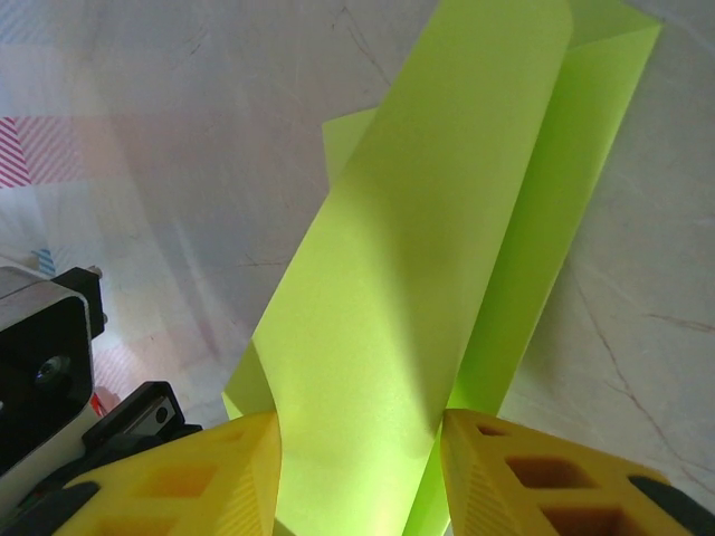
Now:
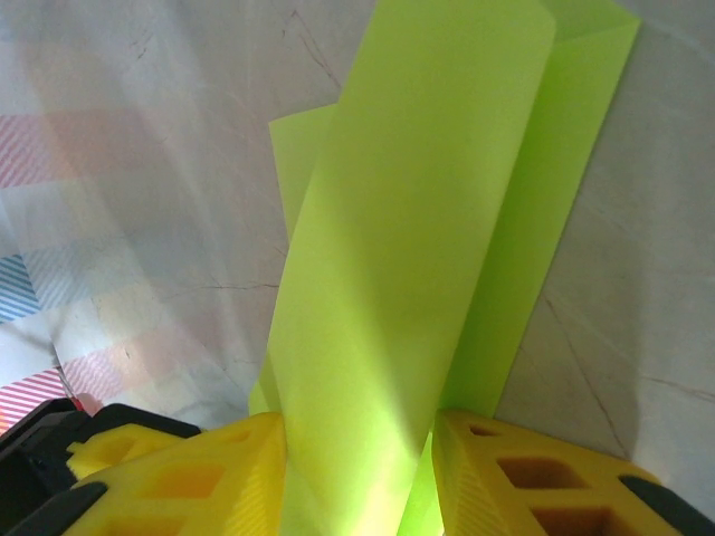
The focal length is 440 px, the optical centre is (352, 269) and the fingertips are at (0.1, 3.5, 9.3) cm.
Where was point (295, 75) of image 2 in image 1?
[342, 63]
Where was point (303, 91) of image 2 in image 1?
[349, 78]
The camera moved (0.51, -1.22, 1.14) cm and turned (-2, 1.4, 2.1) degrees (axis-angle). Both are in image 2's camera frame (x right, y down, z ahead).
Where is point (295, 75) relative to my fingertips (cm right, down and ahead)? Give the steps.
Match in image 1: (342, 63)
Lens distortion: small
Corrected for the turn = (342, 63) rotated by (2, -1.4, -2.1) degrees = (323, 44)
Parallax in y = 44 - 75 = -31 px
Pixels from centre = 44 - 269 = -225 px
Depth = (focal length * move down - pixels from centre * move ahead) / parallax = (440 * (-1.22) - (-225) * 1.14) / (-31) = (-536.8 - (-256.5)) / (-31) = -280.3 / (-31) = 9.0 cm
Right of the camera = (x - centre x) * depth / focal length = (295 - 352) * 9.0 / 440 = -1.2 cm
Down from the camera = (y - centre y) * depth / focal length = (75 - 269) * 9.0 / 440 = -4.0 cm
Offset = (right, down, depth) - fingertips = (-1.2, -4.0, 9.0) - (0.1, 3.5, 9.3) = (-1.3, -7.5, -0.3) cm
Between the fingers? no
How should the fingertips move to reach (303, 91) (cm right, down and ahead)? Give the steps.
Match in image 1: (349, 78)
Lens distortion: small
Corrected for the turn = (349, 78) rotated by (2, -1.4, -2.1) degrees = (331, 60)
Parallax in y = 60 - 91 = -31 px
Pixels from centre = 60 - 269 = -209 px
Depth = (focal length * move down - pixels from centre * move ahead) / parallax = (440 * (-1.22) - (-209) * 1.14) / (-31) = (-536.8 - (-238.26)) / (-31) = -298.54 / (-31) = 9.6 cm
Right of the camera = (x - centre x) * depth / focal length = (303 - 352) * 9.6 / 440 = -1.1 cm
Down from the camera = (y - centre y) * depth / focal length = (91 - 269) * 9.6 / 440 = -3.9 cm
Offset = (right, down, depth) - fingertips = (-1.1, -3.9, 9.6) - (0.1, 3.5, 9.3) = (-1.2, -7.4, 0.3) cm
Between the fingers? no
